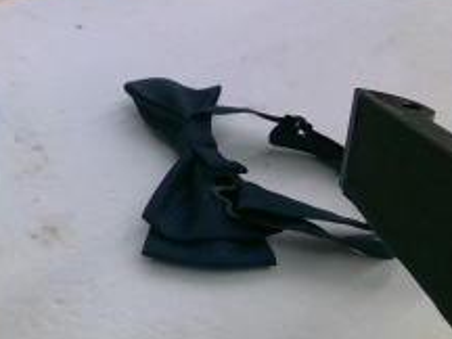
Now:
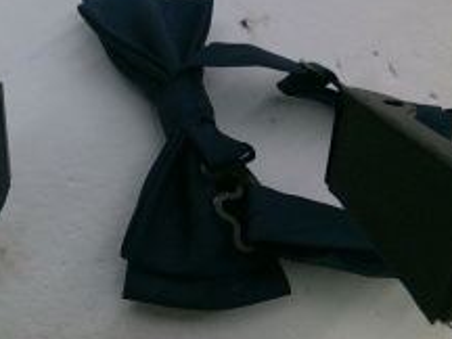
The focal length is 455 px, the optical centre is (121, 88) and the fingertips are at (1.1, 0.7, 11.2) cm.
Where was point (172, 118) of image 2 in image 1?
[185, 144]
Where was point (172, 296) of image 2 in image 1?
[180, 255]
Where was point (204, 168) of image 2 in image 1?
[206, 169]
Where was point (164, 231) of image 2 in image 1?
[175, 212]
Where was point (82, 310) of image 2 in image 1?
[109, 269]
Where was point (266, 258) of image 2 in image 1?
[256, 233]
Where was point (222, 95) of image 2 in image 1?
[228, 146]
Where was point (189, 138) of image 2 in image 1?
[196, 152]
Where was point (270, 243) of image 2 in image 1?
[255, 211]
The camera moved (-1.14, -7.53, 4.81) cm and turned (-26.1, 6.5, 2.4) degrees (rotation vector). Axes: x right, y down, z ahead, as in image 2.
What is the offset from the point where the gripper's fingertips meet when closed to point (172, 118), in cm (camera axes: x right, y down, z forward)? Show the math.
Same point in image 1: (185, 144)
Lens distortion: small
Corrected for the turn = (185, 144) rotated by (26.1, -6.5, -2.4) degrees = (132, -71)
Shift in y = -71 - 118 = -189 px
Pixels from centre = -71 - 88 = -159 px
Depth = (focal length * move down - pixels from centre * move ahead) / shift = (455 * (-7.53) - (-159) * 4.81) / (-189) = (-3426.15 - (-764.79)) / (-189) = -2661.36 / (-189) = 14.1 cm
Right of the camera = (x - centre x) * depth / focal length = (172 - 121) * 14.1 / 455 = 1.6 cm
Down from the camera = (y - centre y) * depth / focal length = (118 - 88) * 14.1 / 455 = 0.9 cm
Offset = (right, down, depth) - fingertips = (1.6, 0.9, 14.1) - (1.1, 0.7, 11.2) = (0.5, 0.2, 2.9) cm
Would closing now pinch that exact spot? no
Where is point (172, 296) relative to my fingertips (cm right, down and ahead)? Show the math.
Same point in image 1: (180, 255)
Lens distortion: small
Corrected for the turn = (180, 255) rotated by (26.1, -6.5, -2.4) degrees = (128, 39)
Shift in y = 39 - 296 = -257 px
Pixels from centre = 39 - 88 = -49 px
Depth = (focal length * move down - pixels from centre * move ahead) / shift = (455 * (-7.53) - (-49) * 4.81) / (-257) = (-3426.15 - (-235.69)) / (-257) = -3190.46 / (-257) = 12.4 cm
Right of the camera = (x - centre x) * depth / focal length = (172 - 121) * 12.4 / 455 = 1.4 cm
Down from the camera = (y - centre y) * depth / focal length = (296 - 88) * 12.4 / 455 = 5.7 cm
Offset = (right, down, depth) - fingertips = (1.4, 5.7, 12.4) - (1.1, 0.7, 11.2) = (0.3, 5.0, 1.2) cm
Would closing now pinch that exact spot? no
